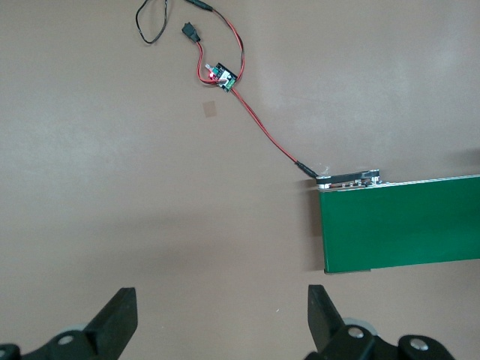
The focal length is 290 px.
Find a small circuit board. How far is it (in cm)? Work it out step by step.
Position in the image: (219, 73)
Endpoints: (207, 64), (233, 85)
Span in the image = √((233 − 207)² + (85 − 64)²) = 33 px
Actual span ≈ 6.5 cm
Depth = focal length × actual span ÷ span in the image = 290 × 6.5 ÷ 33 = 57.1 cm
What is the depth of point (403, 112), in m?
0.560
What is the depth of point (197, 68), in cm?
56.6
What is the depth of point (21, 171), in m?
0.600
